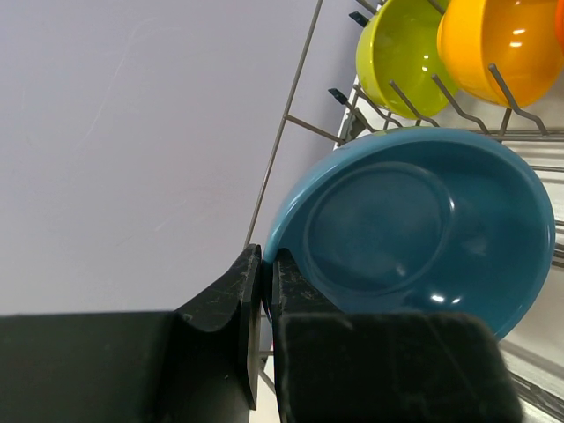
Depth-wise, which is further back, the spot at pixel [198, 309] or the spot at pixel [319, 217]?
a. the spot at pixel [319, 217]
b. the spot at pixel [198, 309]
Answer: a. the spot at pixel [319, 217]
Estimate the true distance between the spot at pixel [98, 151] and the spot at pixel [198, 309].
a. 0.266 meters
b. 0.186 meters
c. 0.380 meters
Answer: c. 0.380 meters
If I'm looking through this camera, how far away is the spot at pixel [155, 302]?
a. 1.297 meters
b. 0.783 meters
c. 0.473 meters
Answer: c. 0.473 meters
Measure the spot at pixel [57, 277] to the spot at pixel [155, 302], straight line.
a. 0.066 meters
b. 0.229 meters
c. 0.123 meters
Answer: c. 0.123 meters
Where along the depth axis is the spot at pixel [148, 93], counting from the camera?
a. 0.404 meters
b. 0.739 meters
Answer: a. 0.404 meters
